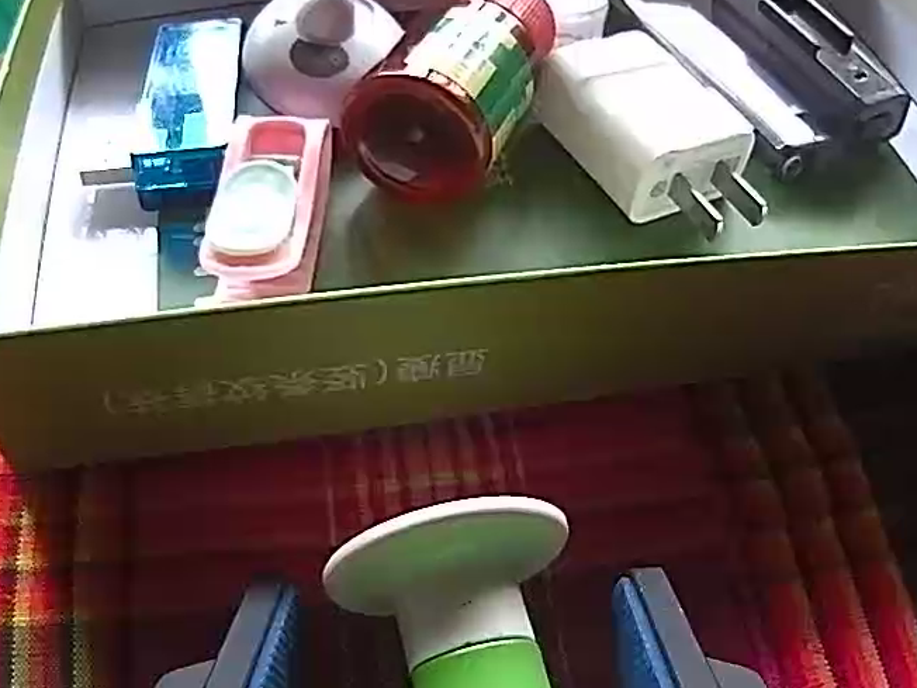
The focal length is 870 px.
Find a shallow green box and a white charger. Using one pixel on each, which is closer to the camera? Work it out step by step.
Shallow green box: at (528, 293), depth: about 12.5 cm
White charger: at (637, 121), depth: about 17.2 cm
Depths: 12.5 < 17.2
Answer: shallow green box
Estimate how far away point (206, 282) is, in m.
0.163
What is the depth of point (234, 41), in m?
0.187
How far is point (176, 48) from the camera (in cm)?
18.5
